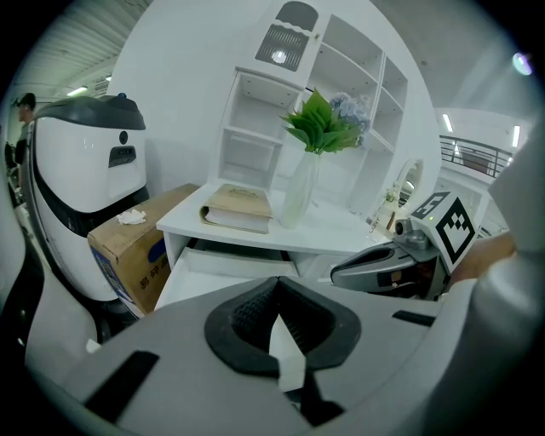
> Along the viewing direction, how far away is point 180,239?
307 mm
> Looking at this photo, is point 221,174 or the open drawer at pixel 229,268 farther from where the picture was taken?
Point 221,174
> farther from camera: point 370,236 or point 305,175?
Point 370,236
